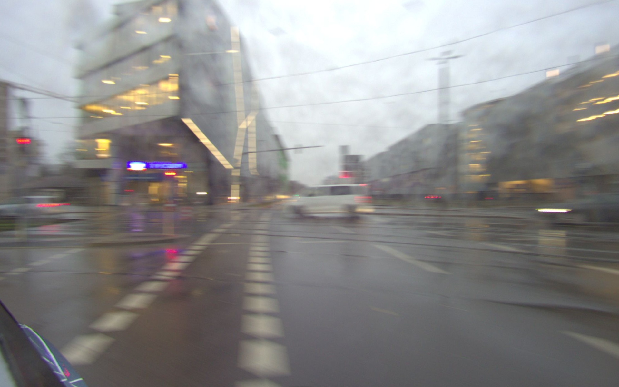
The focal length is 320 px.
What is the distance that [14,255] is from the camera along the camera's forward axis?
26.4ft

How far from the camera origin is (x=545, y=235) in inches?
417

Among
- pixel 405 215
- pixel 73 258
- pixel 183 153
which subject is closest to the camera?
pixel 73 258

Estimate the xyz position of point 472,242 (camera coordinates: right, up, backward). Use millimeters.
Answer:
(4802, -1390, -9208)

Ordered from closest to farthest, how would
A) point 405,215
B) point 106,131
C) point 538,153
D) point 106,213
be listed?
1. point 405,215
2. point 106,213
3. point 106,131
4. point 538,153

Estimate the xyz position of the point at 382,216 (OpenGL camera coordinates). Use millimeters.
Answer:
(4894, -1468, -20309)

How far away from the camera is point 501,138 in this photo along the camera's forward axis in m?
78.3

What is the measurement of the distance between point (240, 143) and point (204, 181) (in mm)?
10655

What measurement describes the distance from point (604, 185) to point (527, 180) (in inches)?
750

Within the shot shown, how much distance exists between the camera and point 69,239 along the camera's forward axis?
34.5 feet

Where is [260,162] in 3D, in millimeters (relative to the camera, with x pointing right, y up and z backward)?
(-5359, 3591, -39485)

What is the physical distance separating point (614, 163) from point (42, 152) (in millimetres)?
67128

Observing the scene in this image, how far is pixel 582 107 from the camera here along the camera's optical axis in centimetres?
5439

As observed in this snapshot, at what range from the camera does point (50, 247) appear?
355 inches

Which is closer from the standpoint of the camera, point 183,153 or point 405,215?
point 405,215

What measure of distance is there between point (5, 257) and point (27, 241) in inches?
116

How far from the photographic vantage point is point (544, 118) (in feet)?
211

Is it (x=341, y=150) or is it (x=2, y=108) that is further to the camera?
(x=2, y=108)

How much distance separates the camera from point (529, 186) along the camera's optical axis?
7017cm

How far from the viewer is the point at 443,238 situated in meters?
10.1

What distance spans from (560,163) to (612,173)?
10324mm

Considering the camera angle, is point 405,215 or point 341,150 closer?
point 405,215

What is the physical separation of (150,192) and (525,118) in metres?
74.7
